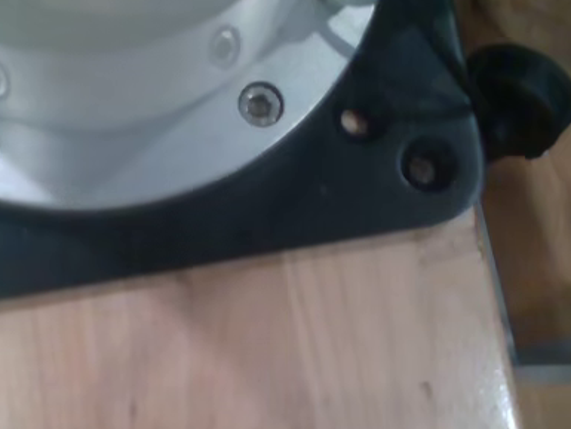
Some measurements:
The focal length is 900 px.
Which one is closer up, the black mounting plate @ 137,236 or the black connector @ 522,103?

the black mounting plate

If I'm looking through this camera, how far away is point 122,224? Use cm. No need to be exact. Don't use digits.

sixteen centimetres

Work out how far point 36,245 is from the camera's viewpoint. Use cm. No need to be exact. Don't use digits.

sixteen centimetres

Compared to point 64,213, how much farther from the lens is point 441,113? Use cm. No need to be exact. Don't use digits.

three centimetres

Give the depth of point 200,239 relative to the camera. Use cm. No need to be exact. Don't use digits.

sixteen centimetres

How far is the black mounting plate @ 137,236 to the black connector @ 522,103? Use cm. No need to be exact. Don't use digits.

nine centimetres

Can you tell me which is farther away, point 209,348 or point 107,40?

point 209,348

